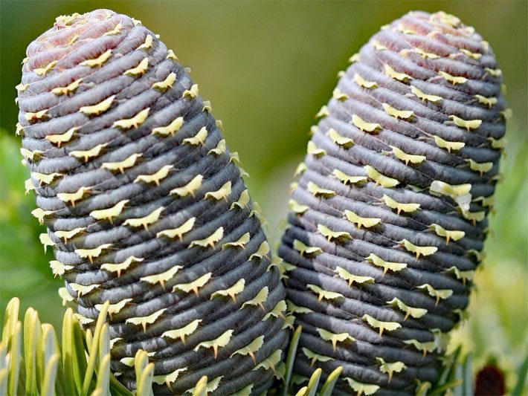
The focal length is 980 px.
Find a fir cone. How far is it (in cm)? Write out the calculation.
Location: (395, 205)
Edges: (350, 392), (439, 15)
Span in pixels = sqrt((439 - 350)**2 + (392 - 15)**2) = 387 px
Physical span ~ 6.1 cm
Depth = focal length * physical span / span in pixels = 980 * 6.1 / 387 = 15.4 cm
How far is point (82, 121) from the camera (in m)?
0.137
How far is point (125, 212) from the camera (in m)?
0.138
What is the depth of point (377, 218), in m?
0.150
